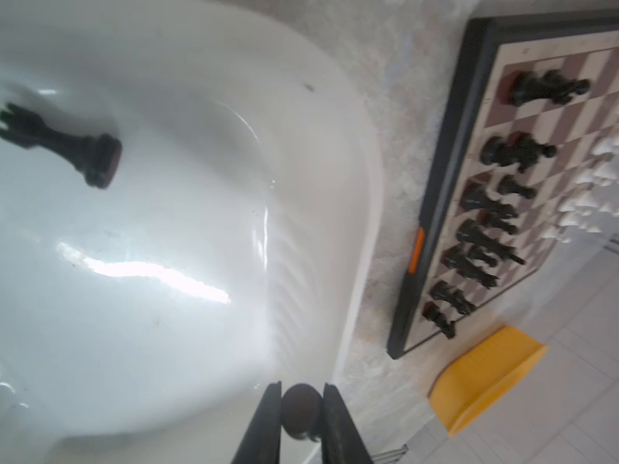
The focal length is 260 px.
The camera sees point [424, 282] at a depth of 24.0 centimeters.
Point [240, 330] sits 17.3 centimeters from the camera.
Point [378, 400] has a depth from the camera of 39.8 centimeters.
